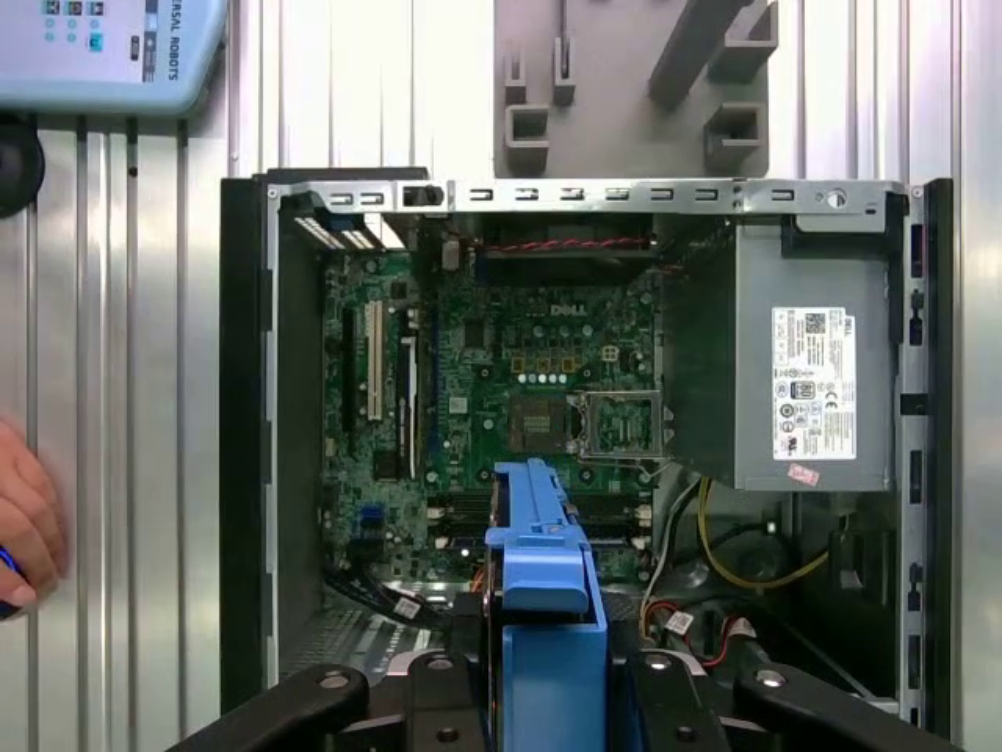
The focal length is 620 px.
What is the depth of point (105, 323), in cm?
48.3
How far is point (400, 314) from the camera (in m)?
0.453
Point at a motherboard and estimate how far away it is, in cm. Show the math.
Pixel: (457, 375)
Opposite edges: (325, 409), (663, 415)
Size in the image = √((663 - 325)² + (415 - 409)²) = 338 px
Real size ≈ 24.5 cm
Distance from the camera = focal length × real size / size in the image = 620 × 24.5 / 338 = 44.9 cm
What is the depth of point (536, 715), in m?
0.124
